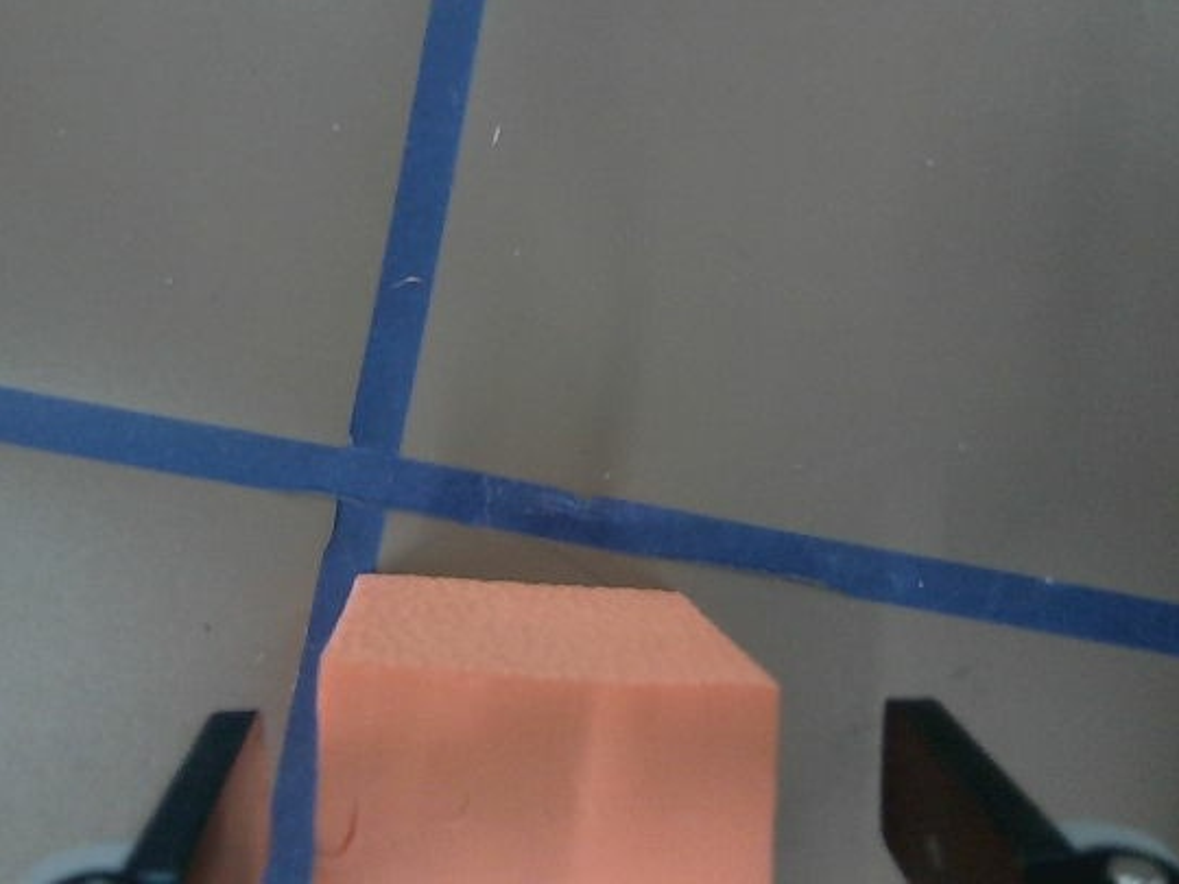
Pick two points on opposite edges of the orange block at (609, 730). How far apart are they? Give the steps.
Physical size ~ 5.7 cm
Edges: (319, 730), (776, 730)
Size in the image = 776 - 319 = 457 px
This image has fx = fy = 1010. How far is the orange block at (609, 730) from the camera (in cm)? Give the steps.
Depth = focal length * physical size / size in the image = 1010 * 5.7 / 457 = 12.6 cm
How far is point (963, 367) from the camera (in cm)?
19.4
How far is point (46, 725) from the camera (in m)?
0.185
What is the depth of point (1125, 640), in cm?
19.3
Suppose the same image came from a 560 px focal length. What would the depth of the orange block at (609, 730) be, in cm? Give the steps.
Depth = focal length * physical size / size in the image = 560 * 5.7 / 457 = 7.0 cm
